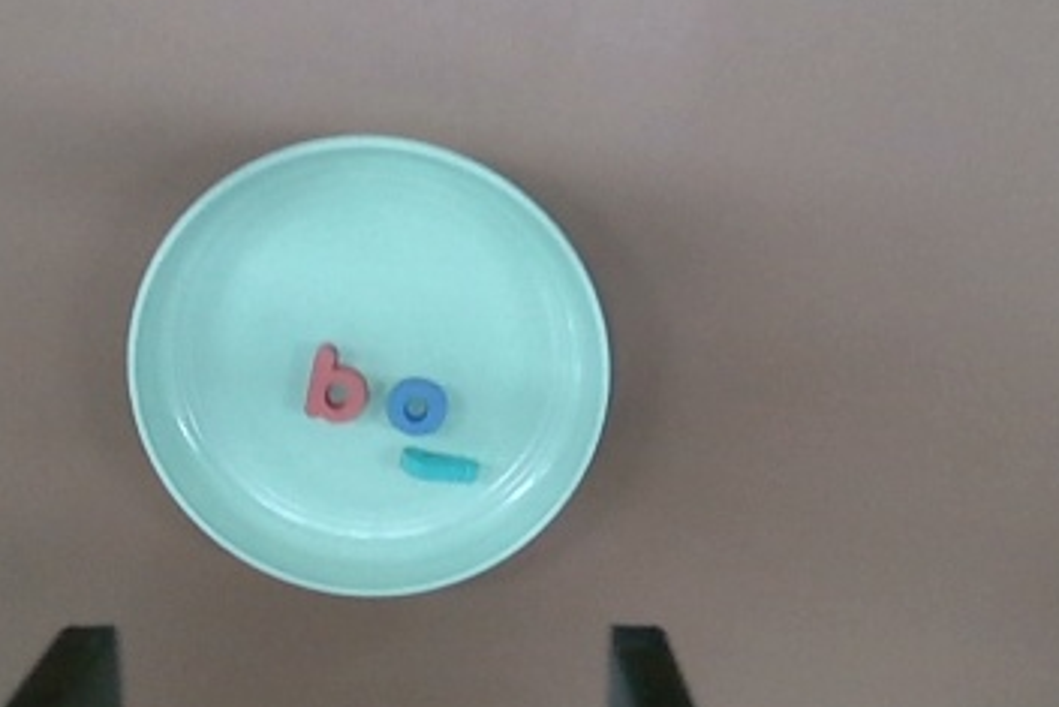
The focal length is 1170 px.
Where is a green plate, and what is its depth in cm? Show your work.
Pixel: (383, 251)
Edges: (130, 365), (609, 365)
Span in the image = 609 − 130 = 479 px
Physical span ≈ 19.8 cm
Depth = focal length × physical span ÷ span in the image = 1170 × 19.8 ÷ 479 = 48.4 cm
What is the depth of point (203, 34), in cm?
47.8
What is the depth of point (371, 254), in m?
0.491
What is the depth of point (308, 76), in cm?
48.1
